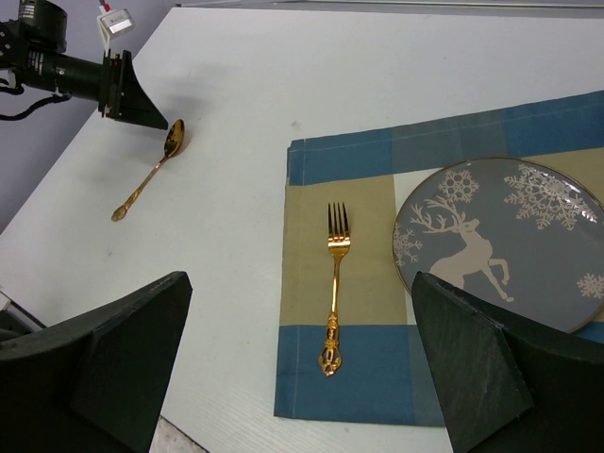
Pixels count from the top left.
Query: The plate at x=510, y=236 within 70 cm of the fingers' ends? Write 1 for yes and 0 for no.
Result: 1
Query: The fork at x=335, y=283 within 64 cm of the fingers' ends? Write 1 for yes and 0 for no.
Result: 1
